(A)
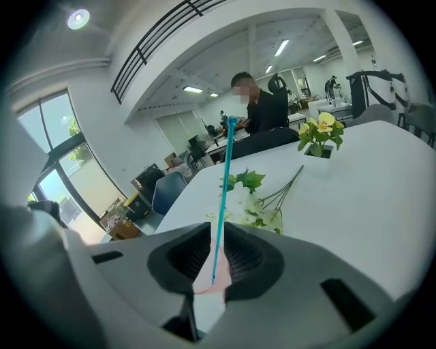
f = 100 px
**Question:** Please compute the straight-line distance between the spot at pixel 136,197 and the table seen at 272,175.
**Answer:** 2.75 m

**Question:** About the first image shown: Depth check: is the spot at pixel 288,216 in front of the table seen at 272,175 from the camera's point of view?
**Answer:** yes

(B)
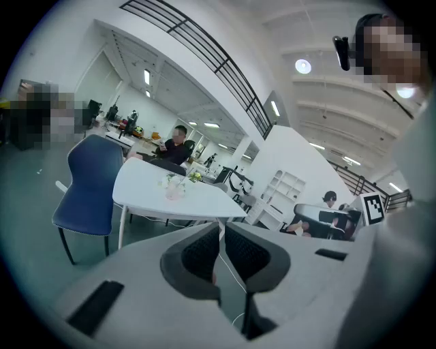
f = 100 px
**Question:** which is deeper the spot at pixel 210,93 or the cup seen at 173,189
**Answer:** the spot at pixel 210,93

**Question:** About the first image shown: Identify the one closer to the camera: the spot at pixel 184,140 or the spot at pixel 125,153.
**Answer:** the spot at pixel 125,153

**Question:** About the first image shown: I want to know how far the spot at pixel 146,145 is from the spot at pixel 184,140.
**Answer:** 1.85 m

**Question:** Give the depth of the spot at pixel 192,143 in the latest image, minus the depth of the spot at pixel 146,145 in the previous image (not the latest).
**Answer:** -1.19 m

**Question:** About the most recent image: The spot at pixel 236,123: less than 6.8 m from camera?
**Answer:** yes

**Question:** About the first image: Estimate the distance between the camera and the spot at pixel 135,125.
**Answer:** 2.53 m

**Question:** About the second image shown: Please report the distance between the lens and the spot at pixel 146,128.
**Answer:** 4.91 m

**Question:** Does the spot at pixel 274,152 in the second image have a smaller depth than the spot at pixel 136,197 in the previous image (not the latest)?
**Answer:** no

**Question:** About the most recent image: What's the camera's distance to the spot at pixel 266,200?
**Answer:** 3.00 m

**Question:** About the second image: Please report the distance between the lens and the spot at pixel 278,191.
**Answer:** 2.84 m

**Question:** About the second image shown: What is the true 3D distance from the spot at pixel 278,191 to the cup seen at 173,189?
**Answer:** 3.10 m

